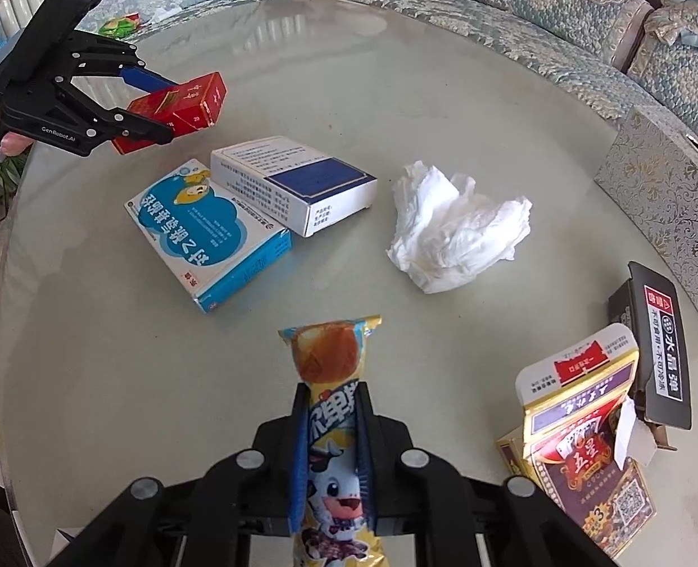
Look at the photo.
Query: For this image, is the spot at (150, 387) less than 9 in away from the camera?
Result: Yes.
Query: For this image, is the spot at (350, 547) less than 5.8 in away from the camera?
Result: Yes.
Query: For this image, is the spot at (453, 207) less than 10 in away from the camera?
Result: Yes.
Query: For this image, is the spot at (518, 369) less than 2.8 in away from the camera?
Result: No.
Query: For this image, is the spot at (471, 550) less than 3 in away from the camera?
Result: Yes.
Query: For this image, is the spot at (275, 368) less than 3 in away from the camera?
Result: No.
